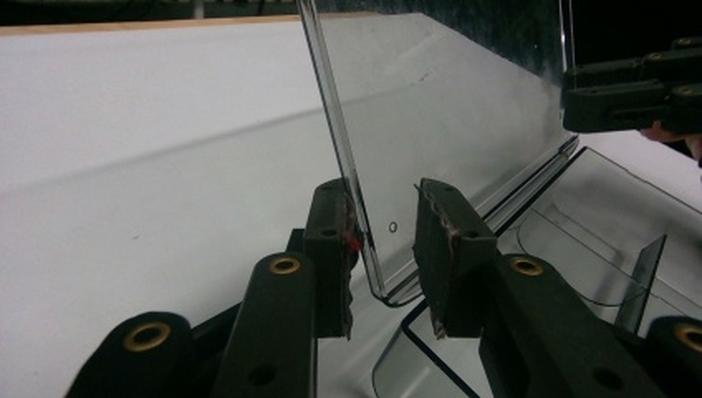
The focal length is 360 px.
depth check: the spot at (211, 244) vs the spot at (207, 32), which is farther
spot at (207, 32)
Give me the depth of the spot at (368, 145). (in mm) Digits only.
96
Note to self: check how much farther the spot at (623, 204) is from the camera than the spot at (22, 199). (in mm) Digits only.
55
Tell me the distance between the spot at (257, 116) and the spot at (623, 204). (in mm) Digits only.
224
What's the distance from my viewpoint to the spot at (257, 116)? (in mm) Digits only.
231
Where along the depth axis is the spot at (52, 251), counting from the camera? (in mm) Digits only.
135
